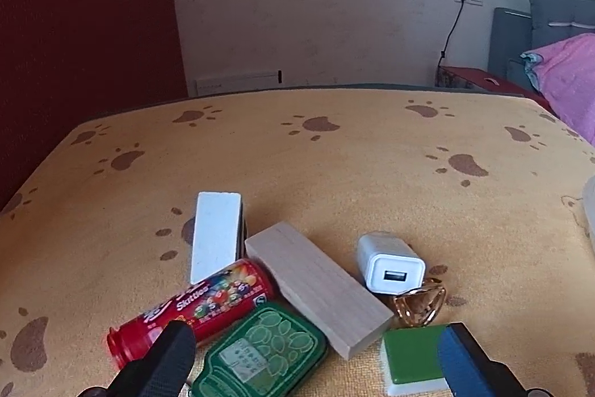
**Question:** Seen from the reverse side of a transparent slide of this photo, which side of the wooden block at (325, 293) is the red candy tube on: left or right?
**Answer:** right

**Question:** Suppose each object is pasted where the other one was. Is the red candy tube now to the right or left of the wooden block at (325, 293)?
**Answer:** right

